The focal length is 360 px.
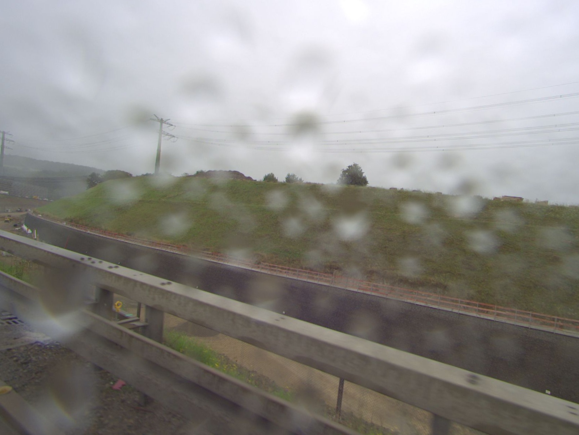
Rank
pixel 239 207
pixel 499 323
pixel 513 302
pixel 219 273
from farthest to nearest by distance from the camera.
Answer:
pixel 239 207, pixel 219 273, pixel 513 302, pixel 499 323

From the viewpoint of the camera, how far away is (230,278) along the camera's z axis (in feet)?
185

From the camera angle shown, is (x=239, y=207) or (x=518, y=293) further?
(x=239, y=207)

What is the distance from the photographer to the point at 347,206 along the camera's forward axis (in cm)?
6867

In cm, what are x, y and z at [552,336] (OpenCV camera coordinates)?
(2366, 1030, 3036)

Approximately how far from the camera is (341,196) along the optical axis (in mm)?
73079

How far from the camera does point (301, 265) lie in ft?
171

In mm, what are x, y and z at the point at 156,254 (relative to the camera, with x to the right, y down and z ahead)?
(-26201, 7016, 72112)

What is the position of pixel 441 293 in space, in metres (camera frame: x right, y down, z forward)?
(17.65, 8.51, 40.26)

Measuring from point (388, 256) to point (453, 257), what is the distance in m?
8.38

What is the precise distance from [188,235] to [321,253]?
33.7 meters

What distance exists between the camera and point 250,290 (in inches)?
2108

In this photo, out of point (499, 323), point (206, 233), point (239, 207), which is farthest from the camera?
point (239, 207)

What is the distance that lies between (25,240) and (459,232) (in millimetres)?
51702

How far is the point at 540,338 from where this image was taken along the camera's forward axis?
1215 inches

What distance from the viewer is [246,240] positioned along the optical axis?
2559 inches

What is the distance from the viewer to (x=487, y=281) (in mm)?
39109

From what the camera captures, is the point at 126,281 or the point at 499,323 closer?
the point at 499,323

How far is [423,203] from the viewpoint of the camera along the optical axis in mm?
61000

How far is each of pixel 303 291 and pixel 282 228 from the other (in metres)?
19.6

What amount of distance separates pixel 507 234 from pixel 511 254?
4152 millimetres

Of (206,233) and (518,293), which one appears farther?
(206,233)

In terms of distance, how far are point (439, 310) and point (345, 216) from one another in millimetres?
27562
